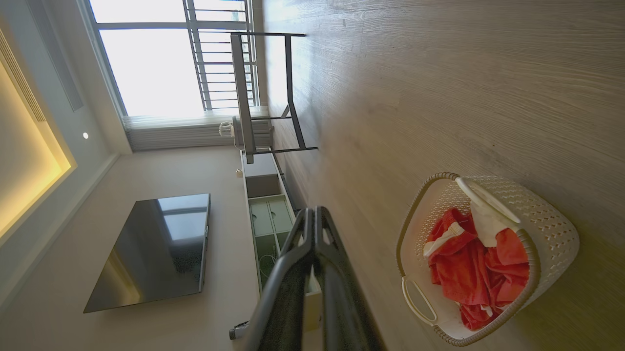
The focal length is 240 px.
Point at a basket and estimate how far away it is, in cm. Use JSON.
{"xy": [545, 232], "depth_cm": 31.9}
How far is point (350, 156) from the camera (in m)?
1.139
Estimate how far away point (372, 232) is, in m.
1.011
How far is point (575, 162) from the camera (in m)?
0.352
